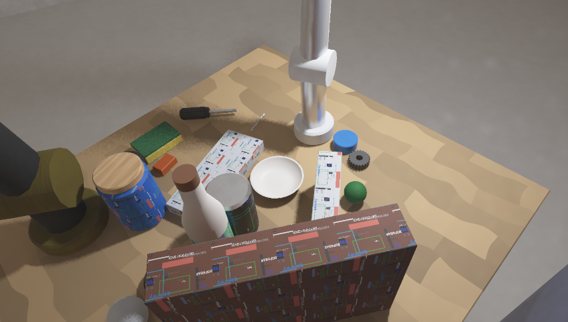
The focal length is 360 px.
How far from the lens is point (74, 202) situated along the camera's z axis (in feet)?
1.921

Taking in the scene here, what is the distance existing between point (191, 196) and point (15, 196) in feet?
0.967

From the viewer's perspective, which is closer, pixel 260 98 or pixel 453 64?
pixel 260 98

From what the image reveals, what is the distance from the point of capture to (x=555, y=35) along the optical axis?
6.782ft

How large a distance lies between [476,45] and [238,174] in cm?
200.4

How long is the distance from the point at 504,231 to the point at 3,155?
755mm

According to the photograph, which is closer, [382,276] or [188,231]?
[382,276]

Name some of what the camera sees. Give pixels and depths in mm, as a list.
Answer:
- block [165,164]: 733 mm
- gear [362,160]: 705 mm
- bottle [199,208]: 461 mm
- box [286,272]: 378 mm

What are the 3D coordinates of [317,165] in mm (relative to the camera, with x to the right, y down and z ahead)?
(57, 7, 606)

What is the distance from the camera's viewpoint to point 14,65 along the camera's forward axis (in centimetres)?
227.7

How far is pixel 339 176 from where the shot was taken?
588 mm

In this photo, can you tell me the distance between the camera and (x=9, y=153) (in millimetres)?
482

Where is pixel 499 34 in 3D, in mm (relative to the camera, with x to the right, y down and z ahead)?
(1257, -737, 2112)

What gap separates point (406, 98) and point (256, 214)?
1419mm

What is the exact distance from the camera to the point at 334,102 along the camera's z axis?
844 mm

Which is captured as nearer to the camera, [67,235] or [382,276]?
[382,276]

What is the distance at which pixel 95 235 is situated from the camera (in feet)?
2.098

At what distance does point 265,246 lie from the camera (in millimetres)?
399
